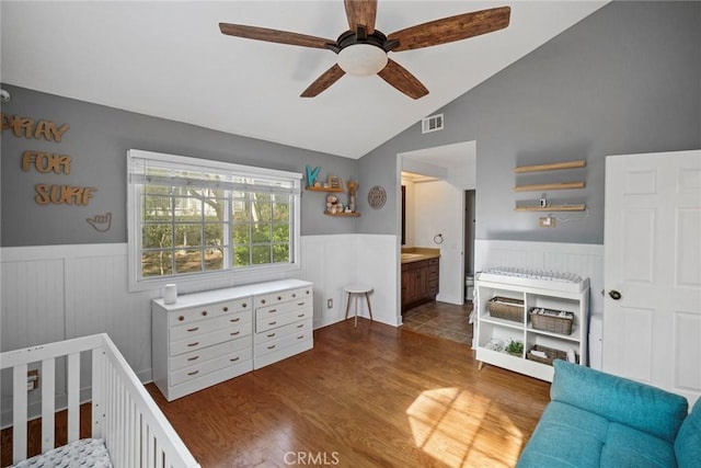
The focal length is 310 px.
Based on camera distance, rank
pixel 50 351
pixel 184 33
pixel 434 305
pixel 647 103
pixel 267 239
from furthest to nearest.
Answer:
pixel 434 305
pixel 267 239
pixel 647 103
pixel 184 33
pixel 50 351

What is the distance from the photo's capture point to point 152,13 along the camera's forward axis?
2.01 metres

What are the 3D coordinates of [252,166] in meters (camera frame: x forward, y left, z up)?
(3.61, 1.15, 0.79)

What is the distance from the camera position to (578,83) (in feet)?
9.70

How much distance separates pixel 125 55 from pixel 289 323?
2769mm

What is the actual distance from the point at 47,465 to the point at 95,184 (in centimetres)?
199

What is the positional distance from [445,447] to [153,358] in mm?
2616

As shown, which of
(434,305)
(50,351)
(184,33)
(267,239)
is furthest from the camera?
(434,305)

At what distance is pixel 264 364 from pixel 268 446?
118cm

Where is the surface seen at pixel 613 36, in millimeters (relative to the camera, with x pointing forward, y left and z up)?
(2766, -2360, 1767)

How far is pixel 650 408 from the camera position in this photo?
1563mm

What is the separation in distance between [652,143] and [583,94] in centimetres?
72

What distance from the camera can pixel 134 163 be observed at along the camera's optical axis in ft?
9.01

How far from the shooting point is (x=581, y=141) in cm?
295

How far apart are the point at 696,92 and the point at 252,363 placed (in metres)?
4.51

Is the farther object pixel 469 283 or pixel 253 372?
pixel 469 283

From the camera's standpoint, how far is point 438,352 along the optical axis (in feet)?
11.6

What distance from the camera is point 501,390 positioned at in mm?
2768

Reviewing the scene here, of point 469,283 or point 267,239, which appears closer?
point 267,239

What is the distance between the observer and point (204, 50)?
236 centimetres

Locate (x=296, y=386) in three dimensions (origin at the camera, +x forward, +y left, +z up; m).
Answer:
(2.85, 0.50, -1.40)

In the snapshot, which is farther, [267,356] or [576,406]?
[267,356]

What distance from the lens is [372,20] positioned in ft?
5.32
